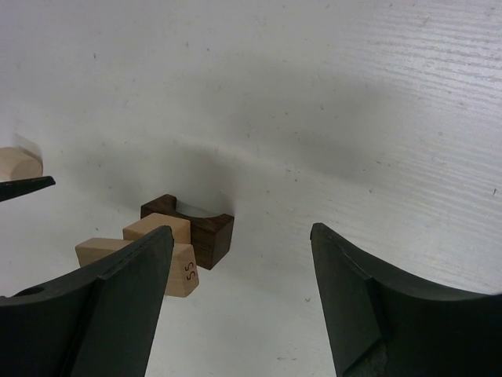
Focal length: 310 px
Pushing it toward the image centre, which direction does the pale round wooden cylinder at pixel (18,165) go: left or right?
right
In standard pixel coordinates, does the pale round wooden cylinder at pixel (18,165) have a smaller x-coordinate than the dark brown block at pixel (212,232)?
yes
